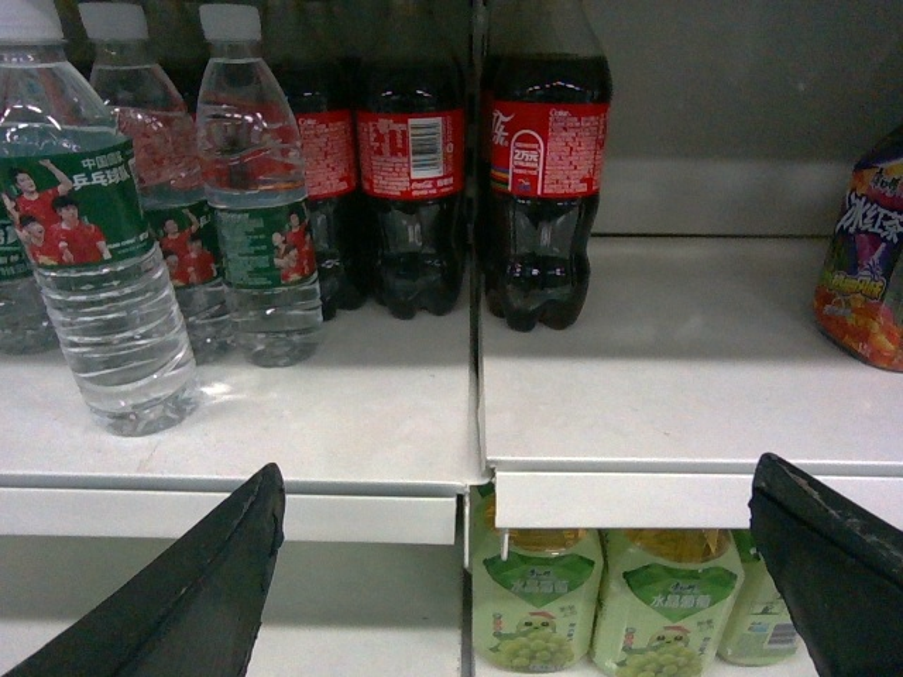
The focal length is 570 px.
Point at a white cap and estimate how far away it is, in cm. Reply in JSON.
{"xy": [223, 21], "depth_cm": 30.8}
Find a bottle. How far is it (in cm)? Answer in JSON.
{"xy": [99, 267], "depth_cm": 27.7}
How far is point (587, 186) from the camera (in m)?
0.384
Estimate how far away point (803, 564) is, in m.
0.084
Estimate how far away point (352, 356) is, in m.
0.411
